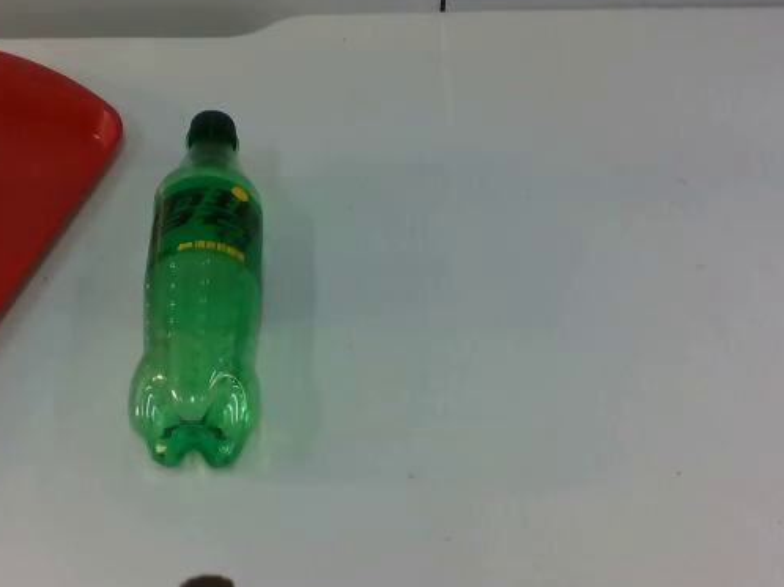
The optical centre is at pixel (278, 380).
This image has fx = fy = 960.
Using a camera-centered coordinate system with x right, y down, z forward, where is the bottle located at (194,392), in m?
(-0.039, 0.006, 0.441)
